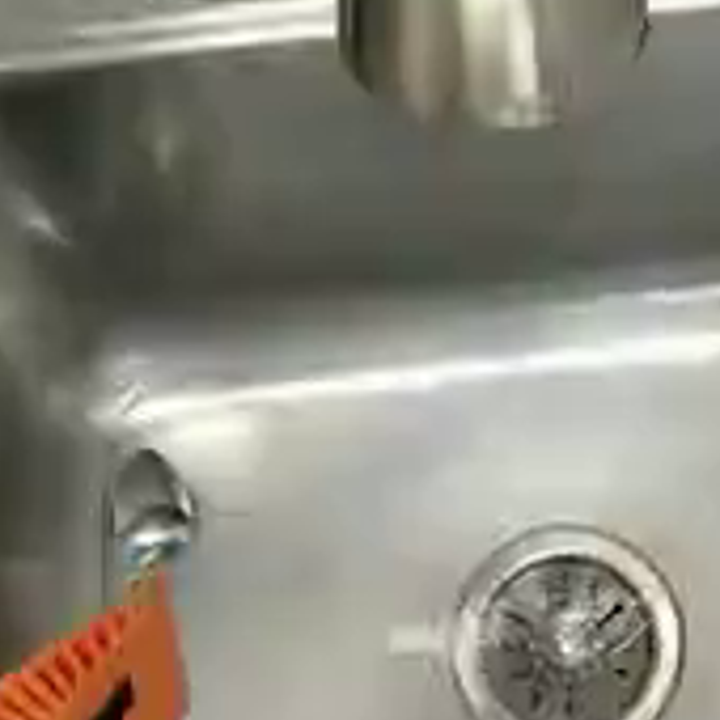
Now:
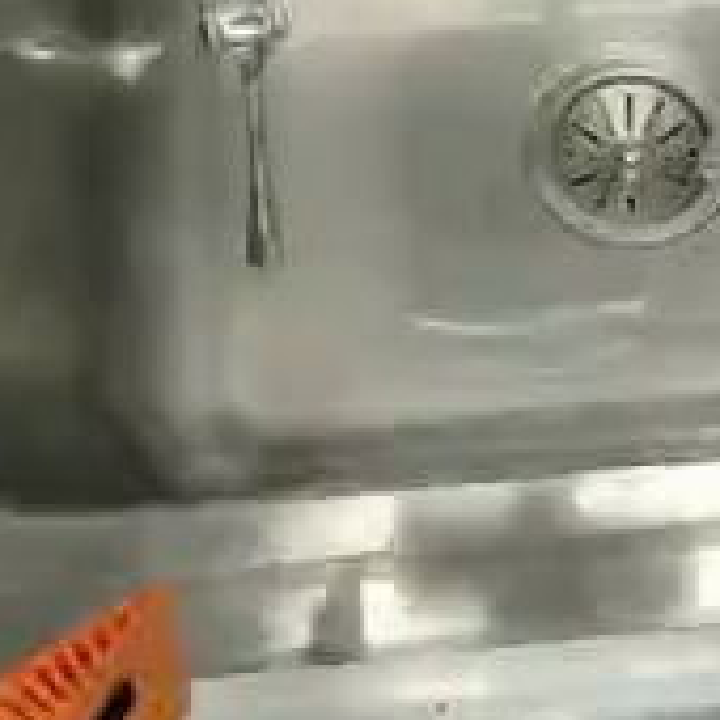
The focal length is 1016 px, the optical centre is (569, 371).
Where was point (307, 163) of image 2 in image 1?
[217, 680]
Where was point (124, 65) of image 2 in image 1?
[19, 584]
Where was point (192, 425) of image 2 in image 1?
out of view
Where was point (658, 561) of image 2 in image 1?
out of view
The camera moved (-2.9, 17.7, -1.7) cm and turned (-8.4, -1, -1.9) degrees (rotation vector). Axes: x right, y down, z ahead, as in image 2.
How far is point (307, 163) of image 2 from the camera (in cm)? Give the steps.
Match in image 1: (217, 680)
Lens distortion: small
Without the rotation = (217, 680) rotated by (8.4, 1, 1.9) degrees = (240, 511)
Parallax in y = 511 - 163 = 348 px
Pixels from centre = 511 - 371 = 140 px
Depth = (focal length × move down - pixels from centre × move ahead) / parallax = (1016 × 17.7 - 140 × (-1.7)) / 348 = (17983.2 - (-238)) / 348 = 18221.2 / 348 = 52.4 cm
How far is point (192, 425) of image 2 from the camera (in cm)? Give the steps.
Match in image 1: out of view, so can't triangulate
Estimated depth ≈ 47.4 cm
